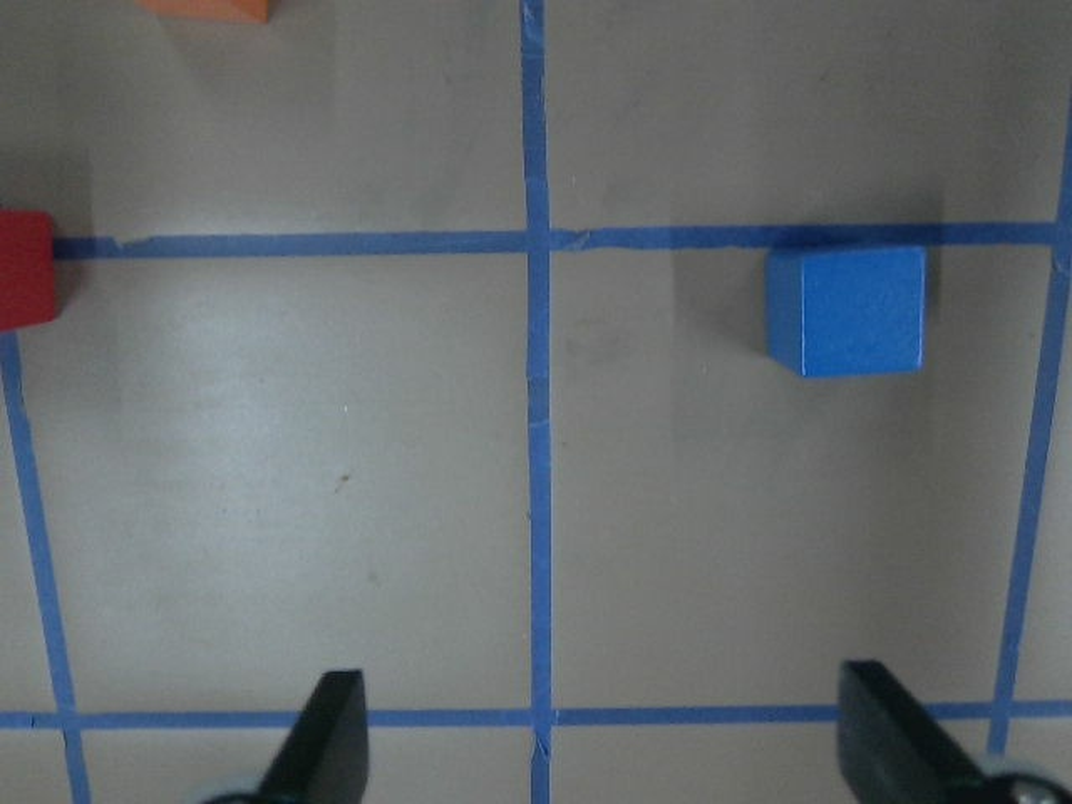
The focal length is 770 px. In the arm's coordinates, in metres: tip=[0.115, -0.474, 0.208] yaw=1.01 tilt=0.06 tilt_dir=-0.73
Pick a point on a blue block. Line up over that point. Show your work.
Blue block: pixel (843, 305)
Going straight down, the gripper lands at: (571, 454)
Gap right in the image ≈ 0.107 m
Gap up in the image ≈ 0.072 m
Image right, in the arm's axes = (cos(yaw), sin(yaw)) = (cos(1.01), sin(1.01)) = (0.532, 0.847)
Image up, in the arm's axes = (-sin(yaw), cos(yaw)) = (-0.847, 0.532)
Move = gap right · image right + gap up · image up = 0.107 · (0.532, 0.847) + 0.072 · (-0.847, 0.532) = (-0.004, 0.129) m
Target = tip + move = (0.115, -0.474) + (-0.004, 0.129) = (0.111, -0.345) m
Distance to move = √((-0.004)² + 0.129²) = 0.129 m
Lined up already (within 0.02 m)? 0.129 ≥ 0.02, so no
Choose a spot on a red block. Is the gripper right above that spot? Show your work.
Red block: pixel (27, 275)
Going straight down, the gripper lands at: (571, 454)
Gap right in the image ≈ -0.234 m
Gap up in the image ≈ 0.089 m
Image right, in the arm's axes = (cos(yaw), sin(yaw)) = (cos(1.01), sin(1.01)) = (0.532, 0.847)
Image up, in the arm's axes = (-sin(yaw), cos(yaw)) = (-0.847, 0.532)
Move = gap right · image right + gap up · image up = -0.234 · (0.532, 0.847) + 0.089 · (-0.847, 0.532) = (-0.200, -0.151) m
Target = tip + move = (0.115, -0.474) + (-0.200, -0.151) = (-0.085, -0.625) m
Distance to move = √((-0.200)² + (-0.151)²) = 0.251 m
Lined up (within 0.02 m)? 0.251 ≥ 0.02, so no
